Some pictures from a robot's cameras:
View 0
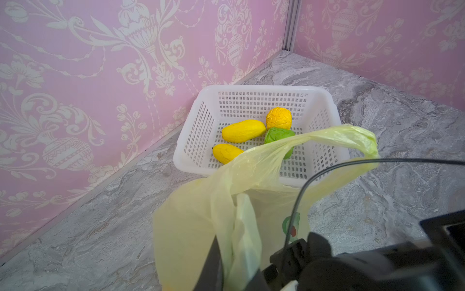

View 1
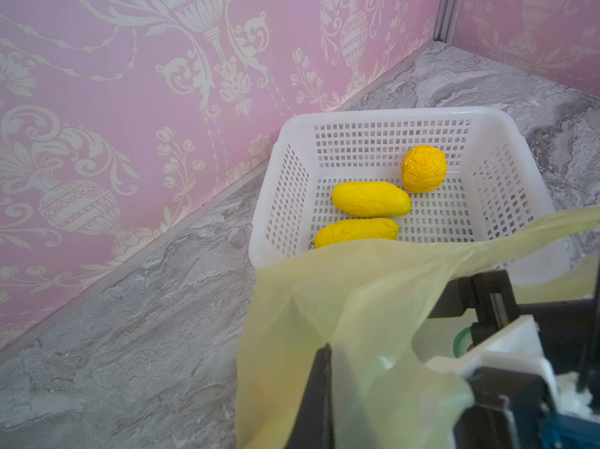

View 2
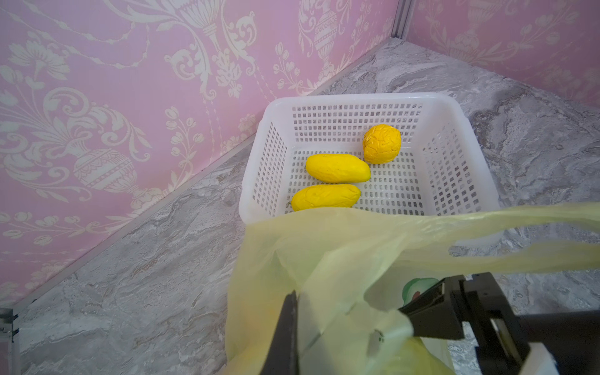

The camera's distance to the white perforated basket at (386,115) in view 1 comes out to 16.5in.
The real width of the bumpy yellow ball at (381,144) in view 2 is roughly 2.7in.
